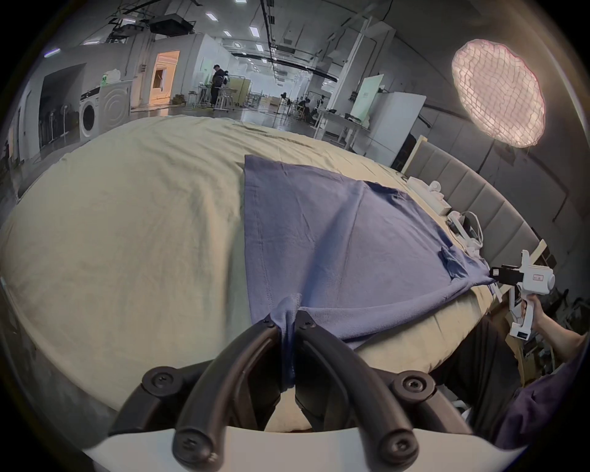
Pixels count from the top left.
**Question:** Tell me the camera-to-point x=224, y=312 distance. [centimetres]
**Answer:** 13.9 centimetres

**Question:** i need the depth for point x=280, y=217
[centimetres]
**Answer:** 25.4 centimetres

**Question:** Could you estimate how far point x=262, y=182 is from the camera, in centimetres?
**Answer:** 30.9 centimetres

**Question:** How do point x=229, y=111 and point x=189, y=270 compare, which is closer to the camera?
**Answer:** point x=189, y=270

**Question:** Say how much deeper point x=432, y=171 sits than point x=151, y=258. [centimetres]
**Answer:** 77.0 centimetres

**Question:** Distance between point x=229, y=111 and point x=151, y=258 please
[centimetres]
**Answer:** 554.0 centimetres

